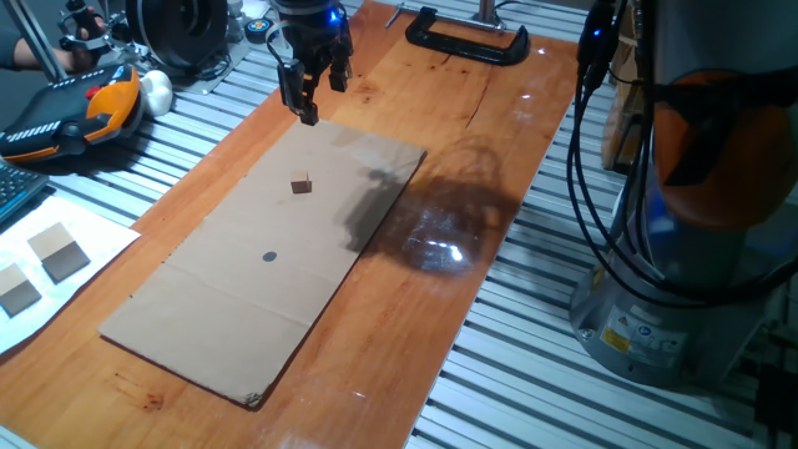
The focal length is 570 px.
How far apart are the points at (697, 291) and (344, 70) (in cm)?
55.2
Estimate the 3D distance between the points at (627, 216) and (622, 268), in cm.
6.5
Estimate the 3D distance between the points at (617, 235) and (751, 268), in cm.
15.0
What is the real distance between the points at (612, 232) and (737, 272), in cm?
14.2
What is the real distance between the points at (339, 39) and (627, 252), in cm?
48.7
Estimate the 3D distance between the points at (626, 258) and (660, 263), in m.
0.04
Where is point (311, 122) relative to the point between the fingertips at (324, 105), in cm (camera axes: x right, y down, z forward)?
-1.5, 3.2, -3.4
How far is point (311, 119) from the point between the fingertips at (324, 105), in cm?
5.0
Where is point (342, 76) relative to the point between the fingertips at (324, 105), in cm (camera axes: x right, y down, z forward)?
2.5, -4.3, 0.4
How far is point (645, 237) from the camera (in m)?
0.68
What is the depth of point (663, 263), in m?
0.66
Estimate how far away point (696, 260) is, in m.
0.65
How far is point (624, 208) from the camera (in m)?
0.72
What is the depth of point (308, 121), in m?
0.81
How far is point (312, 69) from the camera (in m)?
0.77
